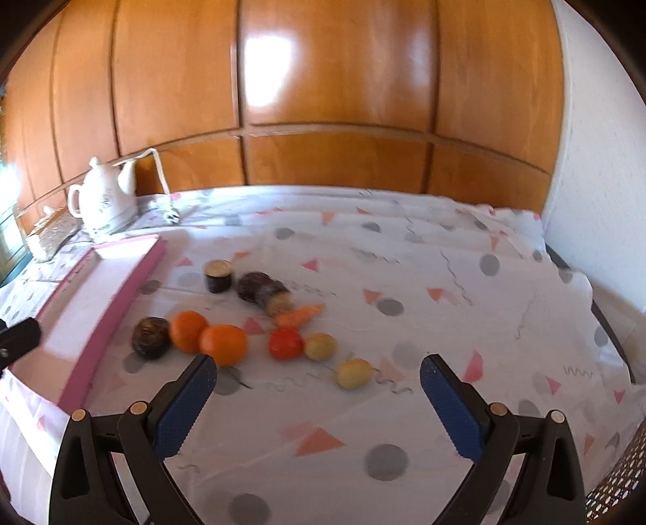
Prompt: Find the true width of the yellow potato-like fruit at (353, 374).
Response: 0.030 m

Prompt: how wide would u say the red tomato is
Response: 0.030 m

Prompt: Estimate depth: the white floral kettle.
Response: 0.395 m

